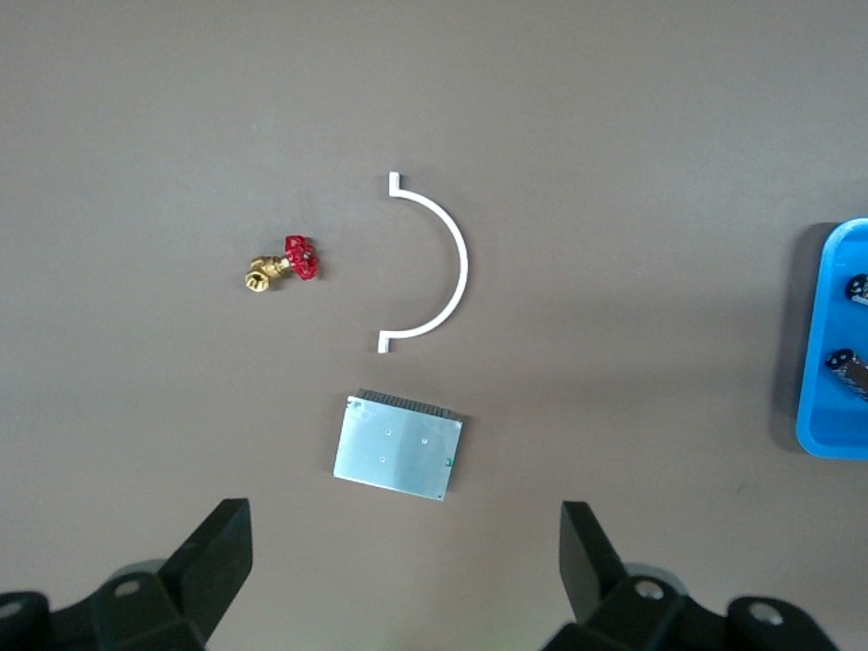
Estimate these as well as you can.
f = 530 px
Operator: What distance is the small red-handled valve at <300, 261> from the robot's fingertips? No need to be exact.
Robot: Around 44 cm
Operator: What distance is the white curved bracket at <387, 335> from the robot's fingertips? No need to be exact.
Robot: Around 43 cm
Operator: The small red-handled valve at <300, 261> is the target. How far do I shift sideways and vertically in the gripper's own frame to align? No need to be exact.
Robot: Left 14 cm / up 10 cm
